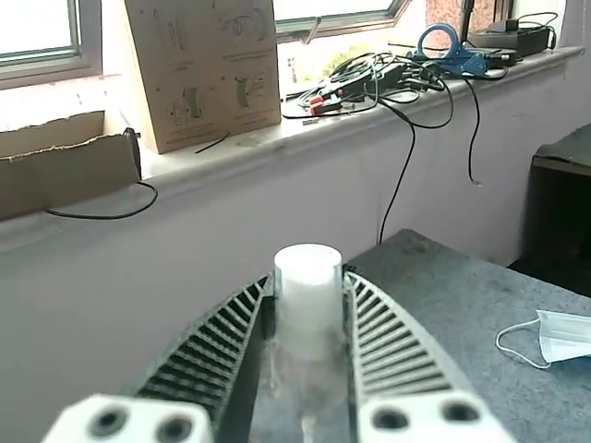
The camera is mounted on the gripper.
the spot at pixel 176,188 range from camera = 461 millimeters
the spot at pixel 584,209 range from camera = 1245 millimeters
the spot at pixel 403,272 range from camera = 694 millimeters
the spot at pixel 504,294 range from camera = 619 millimeters
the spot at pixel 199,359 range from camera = 95 millimeters
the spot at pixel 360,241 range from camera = 739 millimeters
